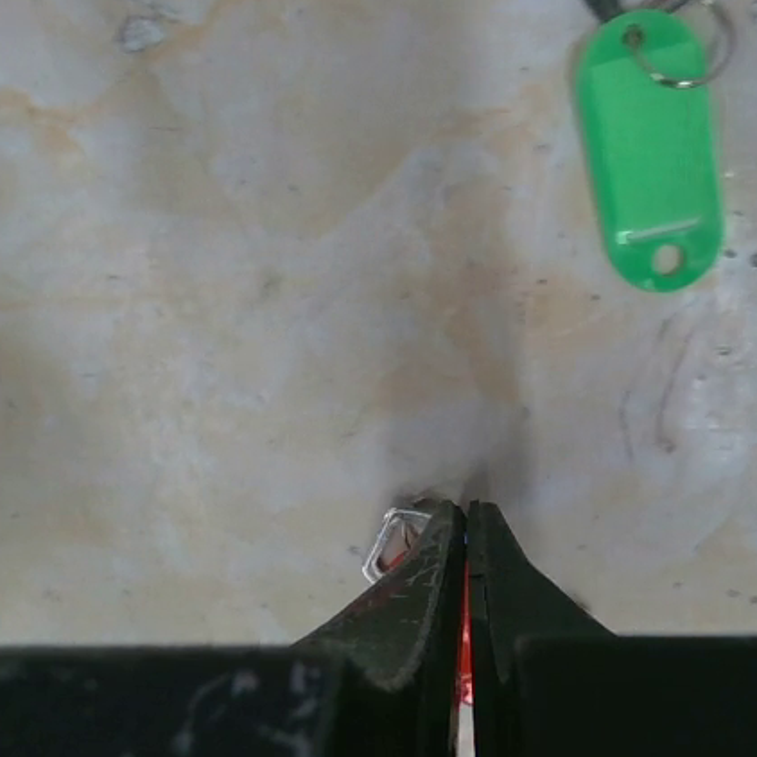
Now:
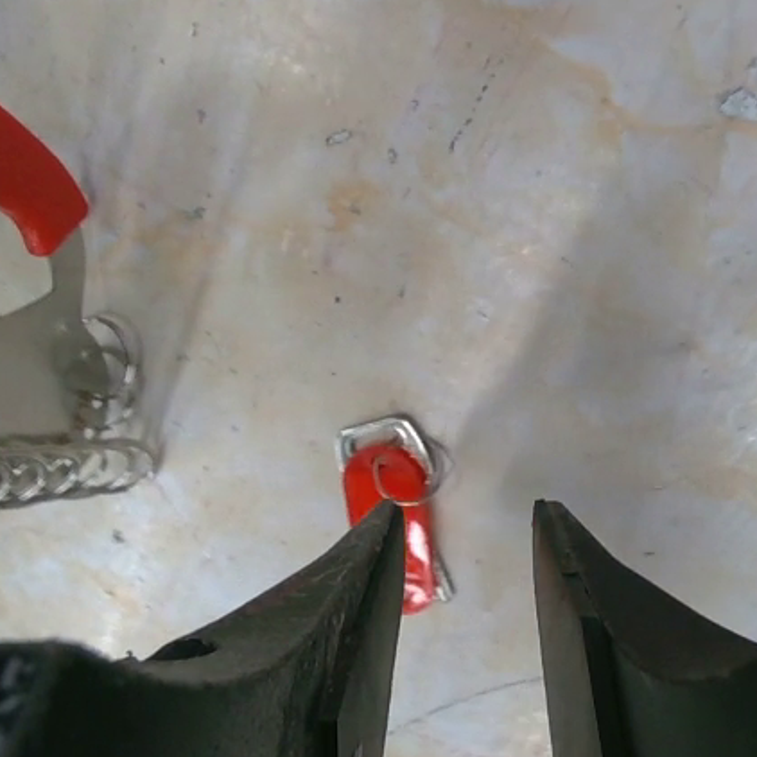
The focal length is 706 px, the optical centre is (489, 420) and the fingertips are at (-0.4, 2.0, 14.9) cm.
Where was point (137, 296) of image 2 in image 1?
out of view
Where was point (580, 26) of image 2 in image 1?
out of view
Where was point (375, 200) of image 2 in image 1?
out of view
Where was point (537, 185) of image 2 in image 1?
[37, 226]
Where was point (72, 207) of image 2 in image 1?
out of view
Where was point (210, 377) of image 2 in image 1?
out of view
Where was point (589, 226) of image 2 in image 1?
[107, 233]
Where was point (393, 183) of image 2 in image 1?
out of view
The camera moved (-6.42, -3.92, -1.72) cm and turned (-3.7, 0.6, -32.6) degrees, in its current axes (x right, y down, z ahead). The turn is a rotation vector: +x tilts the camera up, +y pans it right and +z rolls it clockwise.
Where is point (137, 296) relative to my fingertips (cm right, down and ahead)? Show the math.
Match in image 1: out of view, so can't triangulate
Estimated depth ≈ 18.2 cm
Right of the camera = (x − centre x) × depth ÷ focal length = (137 − 489) × 18.2 ÷ 706 = -9.1 cm
Down from the camera = (y − centre y) × depth ÷ focal length = (296 − 420) × 18.2 ÷ 706 = -3.2 cm
Offset = (right, down, depth) − fingertips = (-9.1, -3.2, 18.2) − (-0.4, 2.0, 14.9) = (-8.7, -5.2, 3.3) cm
Between the fingers? no
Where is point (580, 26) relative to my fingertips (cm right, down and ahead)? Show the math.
Match in image 1: out of view, so can't triangulate
Estimated depth ≈ 14.0 cm
Right of the camera = (x − centre x) × depth ÷ focal length = (580 − 489) × 14.0 ÷ 706 = 1.8 cm
Down from the camera = (y − centre y) × depth ÷ focal length = (26 − 420) × 14.0 ÷ 706 = -7.8 cm
Offset = (right, down, depth) − fingertips = (1.8, -7.8, 14.0) − (-0.4, 2.0, 14.9) = (2.2, -9.8, -0.9) cm
Between the fingers? no
